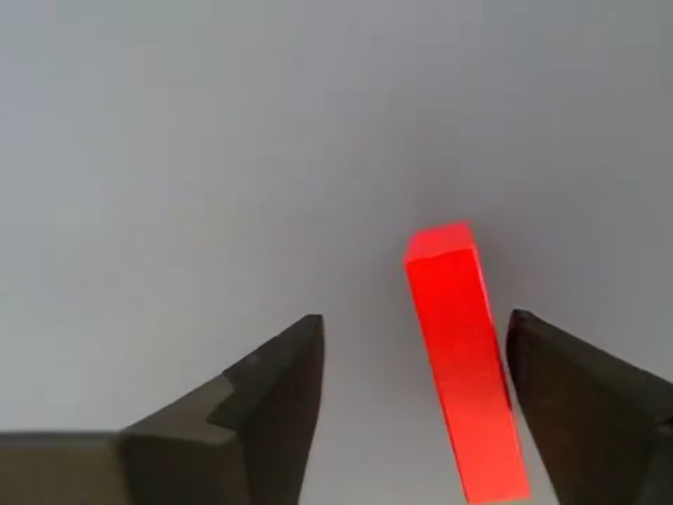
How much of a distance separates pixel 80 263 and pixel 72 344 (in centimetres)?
3.2

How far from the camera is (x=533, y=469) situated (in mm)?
145

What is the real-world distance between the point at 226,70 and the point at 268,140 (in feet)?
0.078

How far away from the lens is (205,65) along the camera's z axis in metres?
0.139

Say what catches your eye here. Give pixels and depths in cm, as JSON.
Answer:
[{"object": "red block", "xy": [461, 357], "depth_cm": 9.7}]

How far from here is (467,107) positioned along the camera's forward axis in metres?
0.125

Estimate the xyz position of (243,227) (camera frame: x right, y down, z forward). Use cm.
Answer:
(-2.9, -0.8, 14.8)

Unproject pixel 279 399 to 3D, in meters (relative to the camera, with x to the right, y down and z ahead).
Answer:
(-0.009, 0.024, 0.074)

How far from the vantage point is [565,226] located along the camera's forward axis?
0.125 m

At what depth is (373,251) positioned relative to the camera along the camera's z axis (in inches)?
5.52

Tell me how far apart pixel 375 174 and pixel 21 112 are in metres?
0.119

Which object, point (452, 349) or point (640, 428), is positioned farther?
point (452, 349)

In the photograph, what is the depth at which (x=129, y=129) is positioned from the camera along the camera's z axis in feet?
0.490

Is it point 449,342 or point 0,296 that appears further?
point 0,296

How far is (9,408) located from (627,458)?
216 millimetres

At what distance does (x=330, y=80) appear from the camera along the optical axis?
13.2 centimetres

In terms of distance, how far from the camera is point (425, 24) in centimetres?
12.3

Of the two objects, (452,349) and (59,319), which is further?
(59,319)
